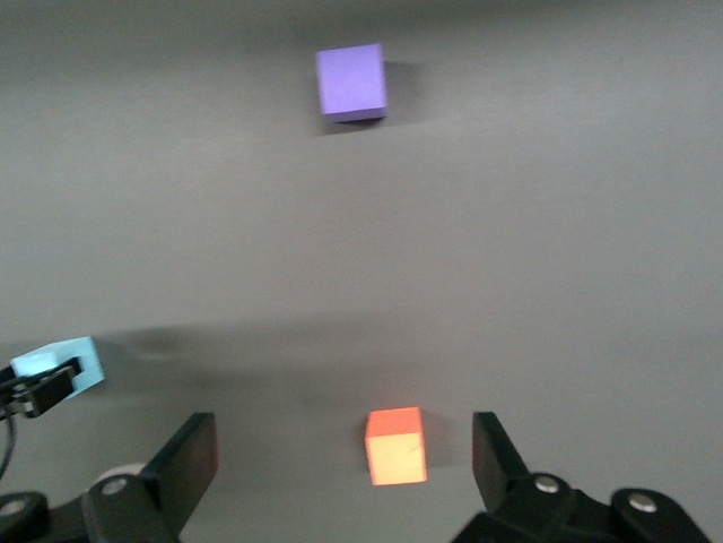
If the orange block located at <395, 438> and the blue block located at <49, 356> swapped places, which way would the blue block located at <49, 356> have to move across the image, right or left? right
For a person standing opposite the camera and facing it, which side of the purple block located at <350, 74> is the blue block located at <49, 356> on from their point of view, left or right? right
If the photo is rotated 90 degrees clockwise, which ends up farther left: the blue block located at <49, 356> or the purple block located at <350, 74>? the blue block
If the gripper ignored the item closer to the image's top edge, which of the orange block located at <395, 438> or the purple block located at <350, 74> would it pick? the orange block
